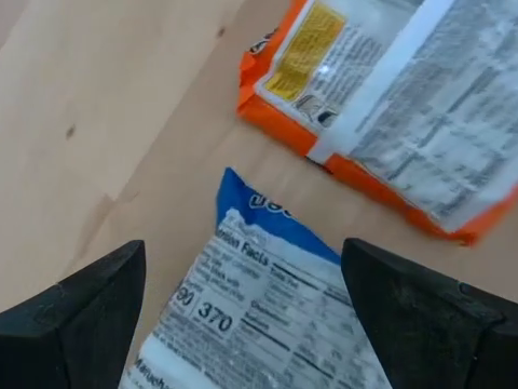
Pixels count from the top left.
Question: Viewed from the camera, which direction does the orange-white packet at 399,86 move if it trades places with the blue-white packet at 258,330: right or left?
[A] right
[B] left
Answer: B

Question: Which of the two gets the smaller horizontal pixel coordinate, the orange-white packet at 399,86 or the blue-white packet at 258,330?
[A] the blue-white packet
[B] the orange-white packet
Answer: A

